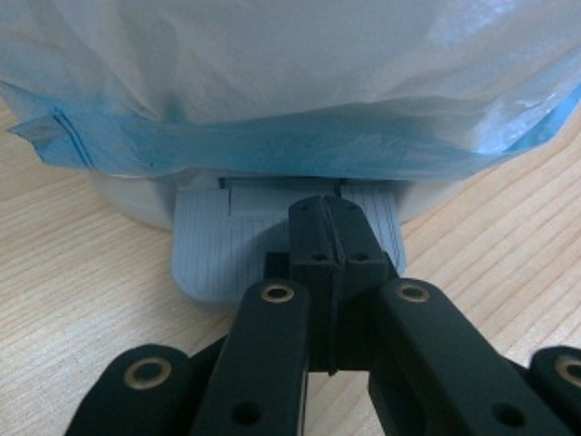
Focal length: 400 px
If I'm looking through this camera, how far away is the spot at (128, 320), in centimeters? 13.2
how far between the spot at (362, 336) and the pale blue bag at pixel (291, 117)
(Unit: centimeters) 4.7
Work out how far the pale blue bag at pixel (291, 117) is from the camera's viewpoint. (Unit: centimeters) 8.3
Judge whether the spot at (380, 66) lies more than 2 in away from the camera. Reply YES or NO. YES
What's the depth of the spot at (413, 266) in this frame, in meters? 0.144
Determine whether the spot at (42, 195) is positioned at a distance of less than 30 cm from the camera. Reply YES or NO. YES
